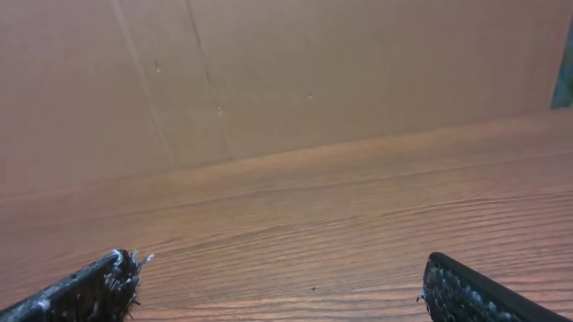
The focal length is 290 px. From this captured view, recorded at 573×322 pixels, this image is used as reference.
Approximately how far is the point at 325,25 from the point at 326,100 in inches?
5.55

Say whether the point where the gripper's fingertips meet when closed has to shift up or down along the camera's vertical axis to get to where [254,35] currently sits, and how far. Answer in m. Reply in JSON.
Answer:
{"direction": "up", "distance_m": 0.270}

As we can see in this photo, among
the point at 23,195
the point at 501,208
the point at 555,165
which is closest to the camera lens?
the point at 501,208

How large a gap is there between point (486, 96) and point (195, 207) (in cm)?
60.3

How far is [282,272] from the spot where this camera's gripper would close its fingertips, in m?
0.257

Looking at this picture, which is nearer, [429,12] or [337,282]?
[337,282]

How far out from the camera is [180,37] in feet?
1.817

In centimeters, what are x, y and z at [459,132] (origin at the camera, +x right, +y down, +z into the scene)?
(34.3, -5.2, 56.3)

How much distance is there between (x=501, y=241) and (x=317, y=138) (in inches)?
15.06

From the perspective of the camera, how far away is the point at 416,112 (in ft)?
1.959

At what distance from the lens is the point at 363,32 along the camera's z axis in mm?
538

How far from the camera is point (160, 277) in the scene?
1.190 feet

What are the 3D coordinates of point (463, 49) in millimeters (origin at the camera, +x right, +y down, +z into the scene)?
(339, -208, 543)

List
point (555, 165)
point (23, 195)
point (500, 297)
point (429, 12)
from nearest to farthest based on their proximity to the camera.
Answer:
point (500, 297) < point (555, 165) < point (429, 12) < point (23, 195)

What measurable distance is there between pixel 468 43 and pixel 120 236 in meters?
0.701

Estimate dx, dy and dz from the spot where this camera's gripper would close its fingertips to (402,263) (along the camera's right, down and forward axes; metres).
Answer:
(0.128, 0.077, 0.216)

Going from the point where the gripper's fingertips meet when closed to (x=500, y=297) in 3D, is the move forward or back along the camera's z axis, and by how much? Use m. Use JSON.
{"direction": "back", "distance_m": 0.029}

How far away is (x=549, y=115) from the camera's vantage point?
55.2cm

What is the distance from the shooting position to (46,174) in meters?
0.697

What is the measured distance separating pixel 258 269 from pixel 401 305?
0.159 metres

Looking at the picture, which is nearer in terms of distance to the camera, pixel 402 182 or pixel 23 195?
pixel 402 182

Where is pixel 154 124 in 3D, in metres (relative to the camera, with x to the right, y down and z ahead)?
(-0.282, -0.076, 0.632)

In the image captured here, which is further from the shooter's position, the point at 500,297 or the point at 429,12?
the point at 429,12

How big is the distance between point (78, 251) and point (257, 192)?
0.962 feet

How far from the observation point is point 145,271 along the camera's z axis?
1.242 feet

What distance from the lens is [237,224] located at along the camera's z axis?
0.433 m

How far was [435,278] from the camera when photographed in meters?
0.089
